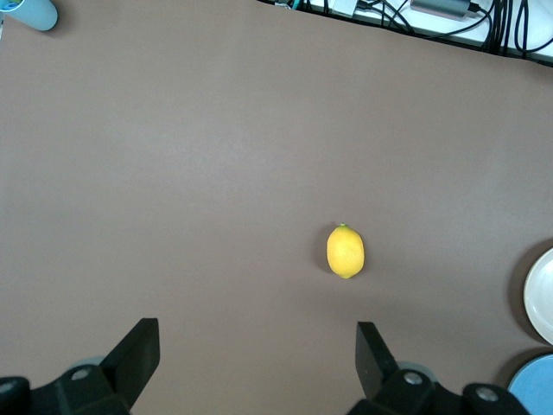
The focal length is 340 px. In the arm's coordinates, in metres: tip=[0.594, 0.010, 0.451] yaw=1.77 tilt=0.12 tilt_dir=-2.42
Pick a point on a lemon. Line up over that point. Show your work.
Lemon: at (344, 244)
Where the gripper would land: (289, 248)
Error right in the picture ≈ 0.094 m
Error up in the picture ≈ 0.011 m
Picture right, in the arm's axes = (cos(yaw), sin(yaw)) = (cos(1.77), sin(1.77)) = (-0.198, 0.980)
Picture up, in the arm's axes = (-sin(yaw), cos(yaw)) = (-0.980, -0.198)
Move = error right * picture right + error up * picture up = 0.094 * (-0.198, 0.980) + 0.011 * (-0.980, -0.198) = (-0.029, 0.090) m
Target = tip + move = (0.594, 0.010) + (-0.029, 0.090) = (0.565, 0.100) m
Length of the move = sqrt((-0.029)^2 + 0.090^2) = 0.095 m
Lined up before moving (within 0.02 m)? 0.095 >= 0.02, so no
